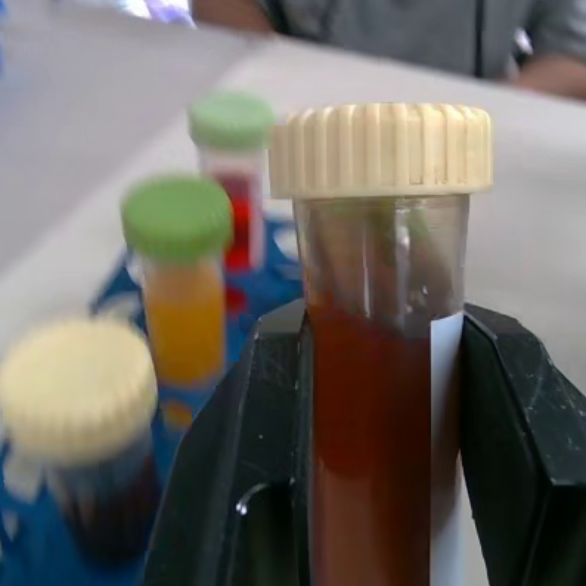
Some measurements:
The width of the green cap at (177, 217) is 3.3 cm.
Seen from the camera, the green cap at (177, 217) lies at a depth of 17.9 cm.
